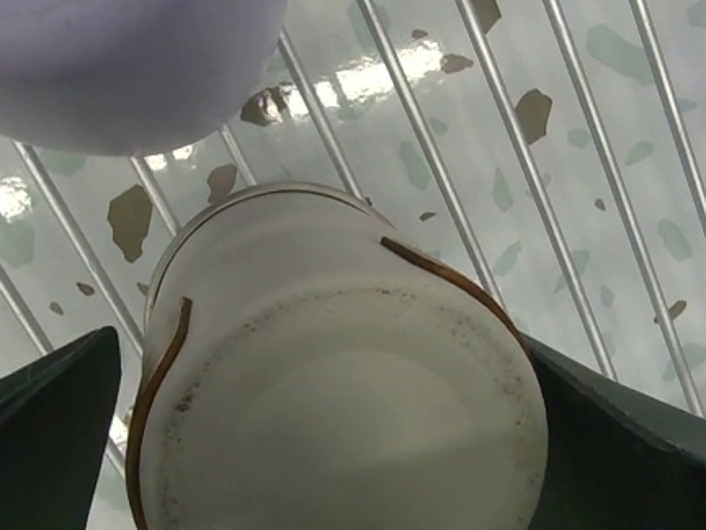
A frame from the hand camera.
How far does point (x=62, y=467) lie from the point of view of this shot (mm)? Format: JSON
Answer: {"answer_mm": 115}
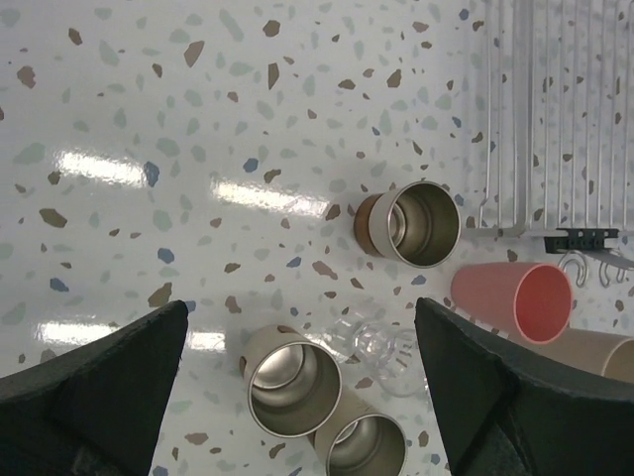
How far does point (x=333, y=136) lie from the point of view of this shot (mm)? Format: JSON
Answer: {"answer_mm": 398}
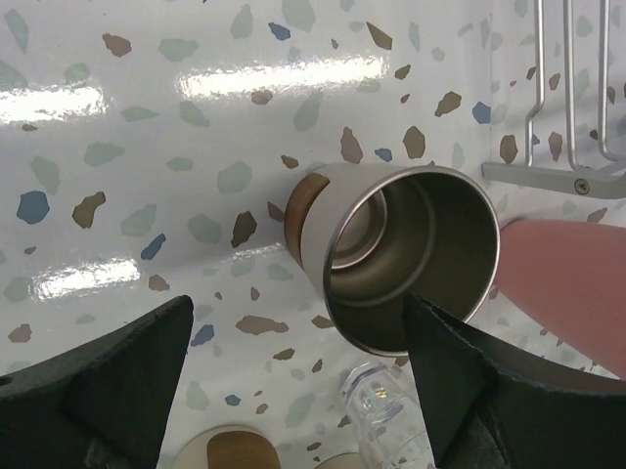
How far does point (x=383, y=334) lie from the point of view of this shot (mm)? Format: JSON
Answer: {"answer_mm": 162}
